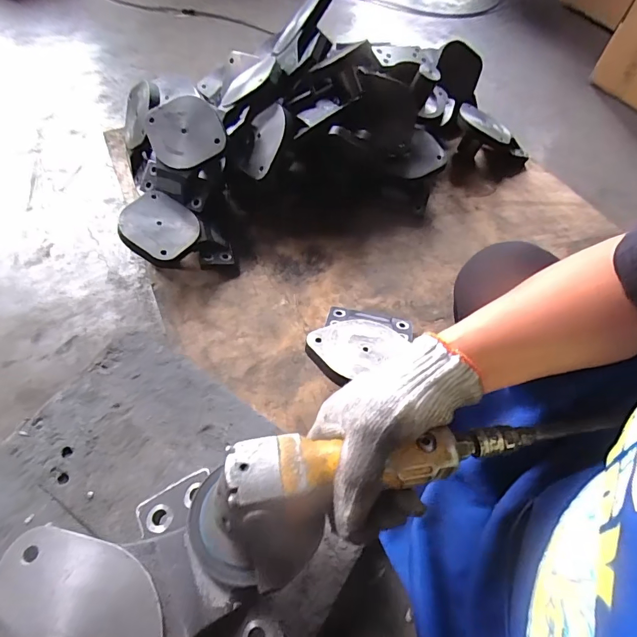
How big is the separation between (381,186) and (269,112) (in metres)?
0.288

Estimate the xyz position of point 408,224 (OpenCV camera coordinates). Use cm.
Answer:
(19.4, -20.2, 87.6)

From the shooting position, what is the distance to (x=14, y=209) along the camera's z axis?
103.0cm

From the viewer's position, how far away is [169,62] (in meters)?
1.583

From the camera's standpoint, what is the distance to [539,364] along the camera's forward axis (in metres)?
0.303

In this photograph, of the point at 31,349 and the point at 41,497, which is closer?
the point at 41,497

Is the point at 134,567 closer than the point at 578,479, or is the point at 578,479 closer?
the point at 134,567

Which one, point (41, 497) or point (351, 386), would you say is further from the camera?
point (41, 497)

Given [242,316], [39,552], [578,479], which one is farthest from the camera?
[242,316]

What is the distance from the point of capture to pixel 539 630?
25.3 cm

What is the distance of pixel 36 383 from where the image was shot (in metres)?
0.768

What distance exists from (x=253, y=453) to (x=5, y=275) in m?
0.952

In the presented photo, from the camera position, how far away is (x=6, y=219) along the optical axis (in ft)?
3.325

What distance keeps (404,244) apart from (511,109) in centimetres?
113.8

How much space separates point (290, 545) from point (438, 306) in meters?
0.555

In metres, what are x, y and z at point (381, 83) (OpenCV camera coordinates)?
(0.133, -0.499, 0.860)

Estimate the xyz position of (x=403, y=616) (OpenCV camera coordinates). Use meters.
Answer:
(0.123, 0.429, 0.583)

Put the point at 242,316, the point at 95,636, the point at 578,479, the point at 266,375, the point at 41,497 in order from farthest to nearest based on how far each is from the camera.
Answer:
1. the point at 242,316
2. the point at 266,375
3. the point at 41,497
4. the point at 578,479
5. the point at 95,636

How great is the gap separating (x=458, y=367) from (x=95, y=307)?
84.8cm

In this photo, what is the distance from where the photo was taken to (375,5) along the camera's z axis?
214.9cm

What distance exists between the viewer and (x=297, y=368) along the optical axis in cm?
66.0

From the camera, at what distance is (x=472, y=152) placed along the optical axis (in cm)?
106.6

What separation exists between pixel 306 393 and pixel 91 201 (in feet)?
2.743
